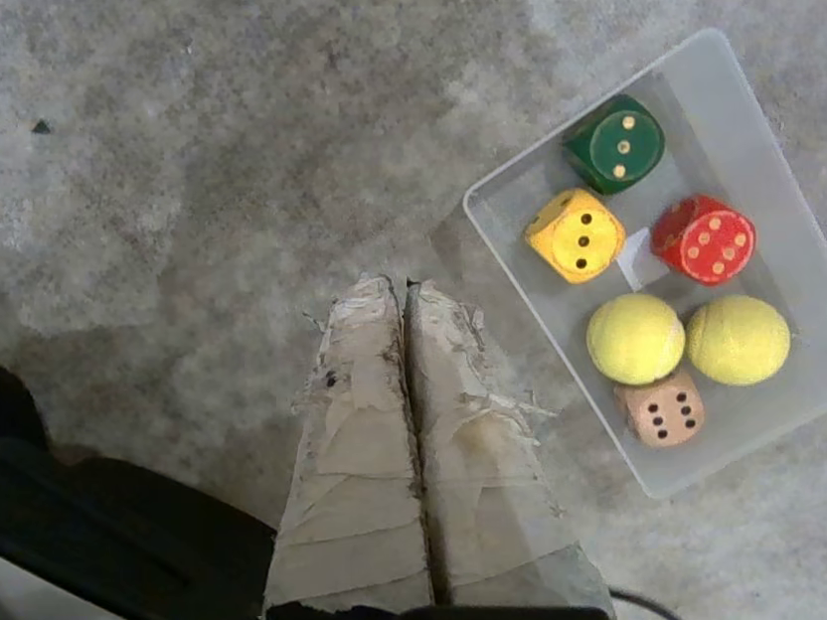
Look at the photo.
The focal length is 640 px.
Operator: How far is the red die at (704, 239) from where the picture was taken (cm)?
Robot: ~42.3 cm
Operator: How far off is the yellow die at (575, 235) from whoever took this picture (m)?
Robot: ~0.419 m
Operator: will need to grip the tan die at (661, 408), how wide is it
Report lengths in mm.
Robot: ~54 mm
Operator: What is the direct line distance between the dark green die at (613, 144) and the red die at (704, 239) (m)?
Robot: ~0.092 m
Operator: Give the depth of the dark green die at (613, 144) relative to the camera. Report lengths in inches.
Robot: ~15.8 in
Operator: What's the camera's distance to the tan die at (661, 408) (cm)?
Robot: ~45.8 cm
